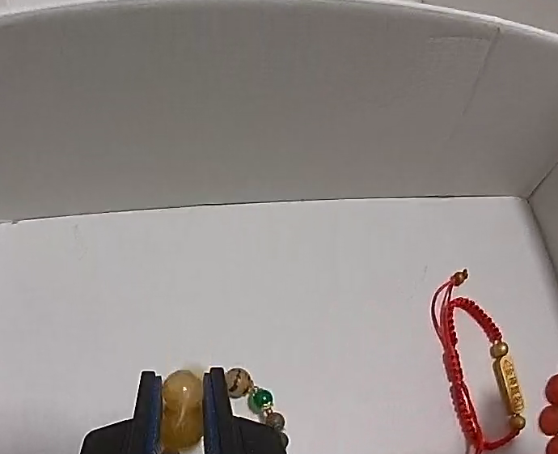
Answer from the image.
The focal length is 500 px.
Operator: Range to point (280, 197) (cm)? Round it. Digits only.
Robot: 26
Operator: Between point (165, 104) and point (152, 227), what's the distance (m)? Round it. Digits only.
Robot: 0.07
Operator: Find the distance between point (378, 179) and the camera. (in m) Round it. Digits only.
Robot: 0.26
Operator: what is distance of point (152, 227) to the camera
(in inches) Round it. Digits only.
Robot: 9
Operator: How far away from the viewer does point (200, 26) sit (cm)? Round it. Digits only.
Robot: 16
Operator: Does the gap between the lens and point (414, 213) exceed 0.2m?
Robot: Yes.
